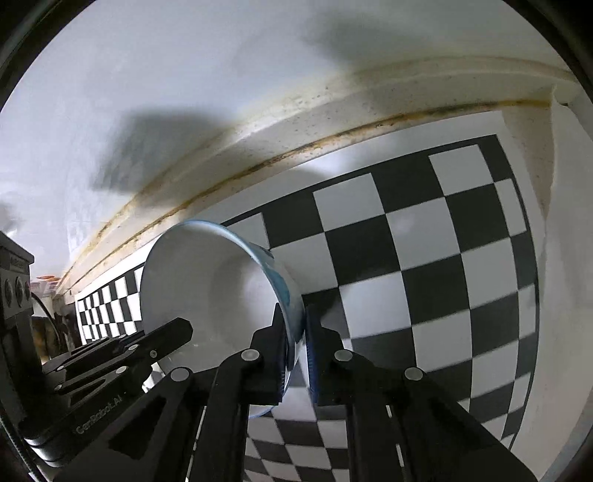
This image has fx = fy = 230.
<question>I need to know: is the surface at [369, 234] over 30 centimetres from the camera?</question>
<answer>no</answer>
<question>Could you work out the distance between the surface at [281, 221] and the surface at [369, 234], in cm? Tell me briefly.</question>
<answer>Approximately 6.2 centimetres.</answer>
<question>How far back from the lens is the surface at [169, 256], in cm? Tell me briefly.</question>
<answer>Somewhere near 13.5 centimetres.</answer>
